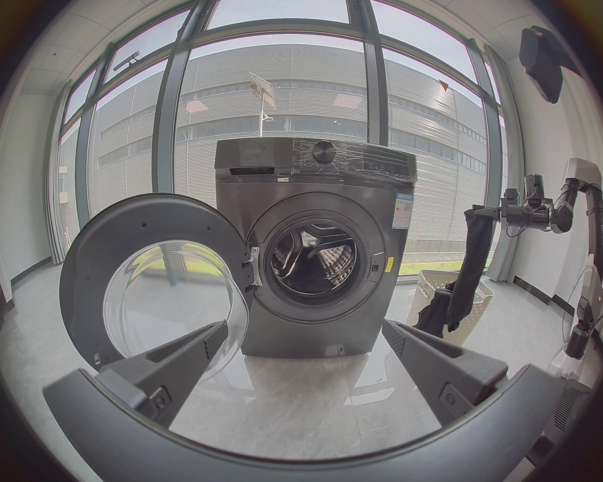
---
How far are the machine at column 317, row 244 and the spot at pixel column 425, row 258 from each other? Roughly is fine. 54 inches
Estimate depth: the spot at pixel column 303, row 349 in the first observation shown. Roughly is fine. 24 inches
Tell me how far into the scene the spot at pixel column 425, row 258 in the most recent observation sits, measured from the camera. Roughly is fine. 51 inches
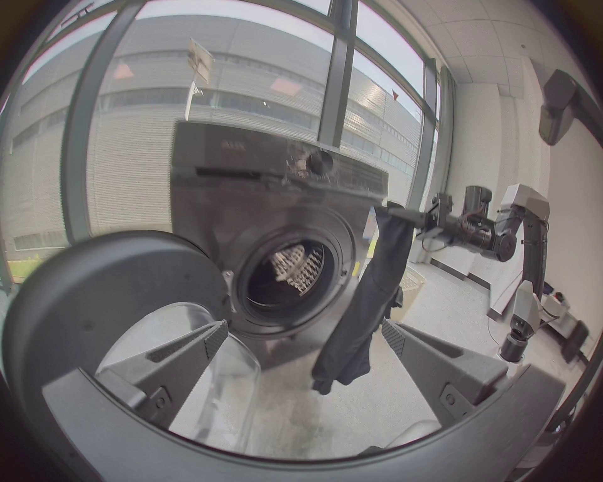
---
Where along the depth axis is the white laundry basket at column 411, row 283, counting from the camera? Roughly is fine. 37 inches
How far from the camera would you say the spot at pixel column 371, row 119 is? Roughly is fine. 43 inches
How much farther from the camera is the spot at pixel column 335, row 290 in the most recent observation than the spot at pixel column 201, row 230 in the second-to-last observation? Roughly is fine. 11 inches
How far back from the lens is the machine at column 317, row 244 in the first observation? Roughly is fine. 20 inches
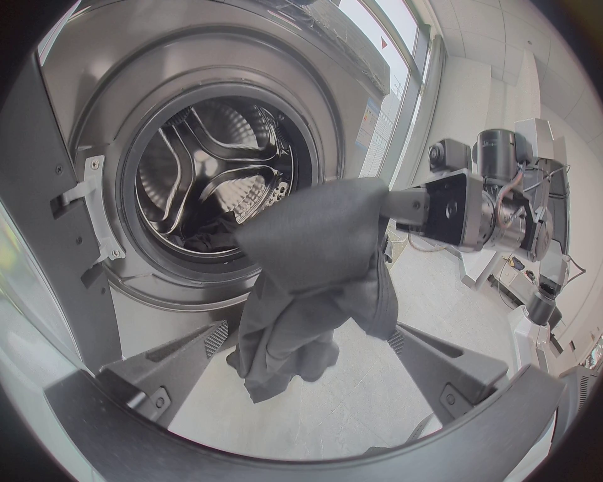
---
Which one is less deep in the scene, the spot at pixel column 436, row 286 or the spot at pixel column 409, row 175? the spot at pixel column 436, row 286
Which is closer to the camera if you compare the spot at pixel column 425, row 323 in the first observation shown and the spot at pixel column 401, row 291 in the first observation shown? the spot at pixel column 425, row 323 in the first observation shown
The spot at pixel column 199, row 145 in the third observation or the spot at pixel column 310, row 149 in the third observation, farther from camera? the spot at pixel column 199, row 145 in the third observation
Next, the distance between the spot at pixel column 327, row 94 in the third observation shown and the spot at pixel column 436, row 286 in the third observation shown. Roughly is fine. 57 inches
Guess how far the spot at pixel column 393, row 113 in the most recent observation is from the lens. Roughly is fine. 53 inches
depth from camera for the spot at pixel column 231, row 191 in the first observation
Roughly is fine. 16 inches
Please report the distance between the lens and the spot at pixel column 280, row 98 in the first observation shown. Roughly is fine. 35 inches
